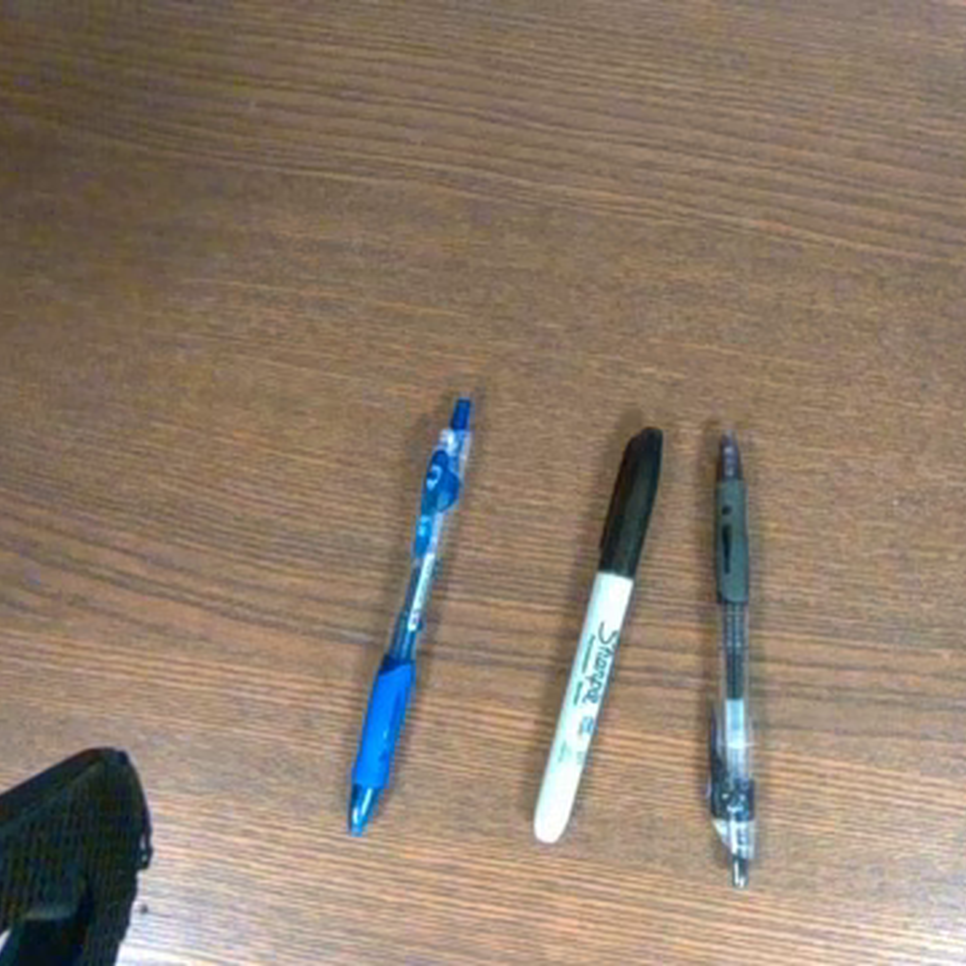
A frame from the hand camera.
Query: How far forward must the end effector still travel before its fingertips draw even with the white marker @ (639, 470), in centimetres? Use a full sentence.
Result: Along the tool axis, the white marker @ (639, 470) sits beyond the tool tip by 19.0 centimetres.
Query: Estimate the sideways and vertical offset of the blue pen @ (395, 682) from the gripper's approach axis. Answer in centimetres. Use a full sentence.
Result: To center the blue pen @ (395, 682) on the tool axis, the gripper moves 5.8 centimetres to the left and 10.6 centimetres down.
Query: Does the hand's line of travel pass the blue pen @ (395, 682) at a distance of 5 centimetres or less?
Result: No.
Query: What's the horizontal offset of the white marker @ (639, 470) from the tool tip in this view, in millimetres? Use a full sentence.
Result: The TCP must translate sideways to align with the white marker @ (639, 470), by 20 millimetres to the right.
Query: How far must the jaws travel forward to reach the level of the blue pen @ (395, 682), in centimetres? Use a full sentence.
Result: Along the gripper's pointing direction, the blue pen @ (395, 682) lies ahead of the fingertips by 15.0 centimetres.
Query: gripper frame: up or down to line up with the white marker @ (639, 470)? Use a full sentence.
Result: For pointing at the white marker @ (639, 470), the required vertical shift in the gripper's own frame is down.
